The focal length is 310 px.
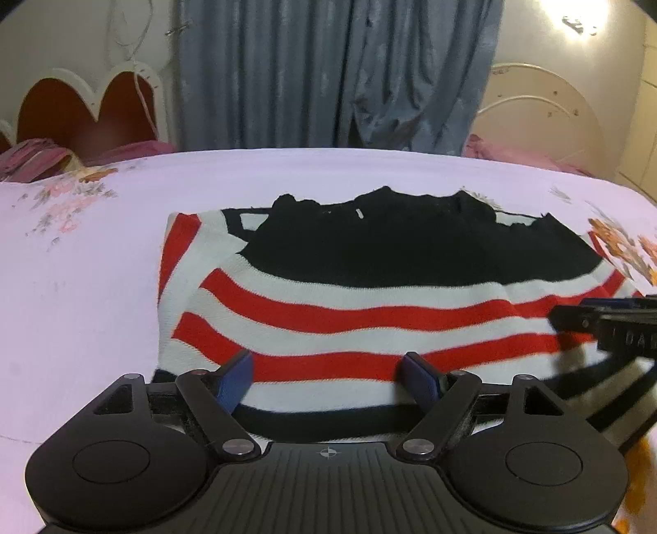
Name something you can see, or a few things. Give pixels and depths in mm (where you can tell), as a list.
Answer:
- cream headboard [533,107]: 1310 mm
- red heart-shaped headboard [90,111]
- white floral bedsheet [81,287]: 182 mm
- blue-grey curtain [328,74]: 1124 mm
- small knitted sweater [370,287]: 197 mm

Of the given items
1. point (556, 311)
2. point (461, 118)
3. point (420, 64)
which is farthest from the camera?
point (461, 118)

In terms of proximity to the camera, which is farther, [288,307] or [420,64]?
[420,64]

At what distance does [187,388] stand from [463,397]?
86mm

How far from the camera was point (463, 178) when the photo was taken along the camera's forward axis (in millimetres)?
377

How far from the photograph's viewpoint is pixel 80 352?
14.2 centimetres

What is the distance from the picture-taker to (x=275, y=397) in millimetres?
137

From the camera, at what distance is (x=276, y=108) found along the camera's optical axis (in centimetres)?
118.4

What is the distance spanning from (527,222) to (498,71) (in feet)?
5.04

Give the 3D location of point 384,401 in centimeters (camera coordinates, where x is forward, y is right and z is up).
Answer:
(13.5, 2.6, -5.5)

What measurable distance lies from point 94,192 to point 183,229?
212mm

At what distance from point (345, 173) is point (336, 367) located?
25.7cm

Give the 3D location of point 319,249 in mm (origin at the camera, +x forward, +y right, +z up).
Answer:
(222, -7, 25)

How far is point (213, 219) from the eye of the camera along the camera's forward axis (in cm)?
23.0

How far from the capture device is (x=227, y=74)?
1043 millimetres

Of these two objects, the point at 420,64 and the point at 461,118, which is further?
the point at 461,118

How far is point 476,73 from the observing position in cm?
106.8

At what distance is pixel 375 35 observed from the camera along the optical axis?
0.99m
